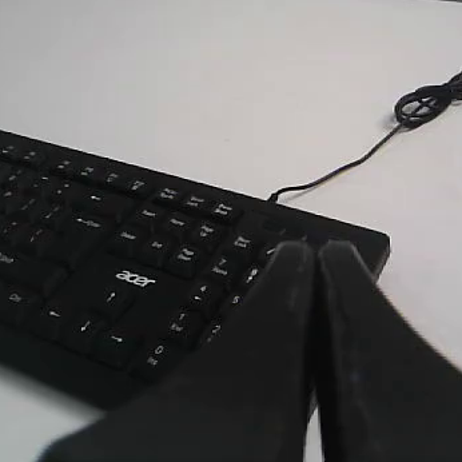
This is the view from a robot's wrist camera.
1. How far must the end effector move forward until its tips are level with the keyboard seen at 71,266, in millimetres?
200 mm.
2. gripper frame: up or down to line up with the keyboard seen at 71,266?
Move the gripper down.
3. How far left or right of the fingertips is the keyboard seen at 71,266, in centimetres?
Should be 12.2 cm to the left.
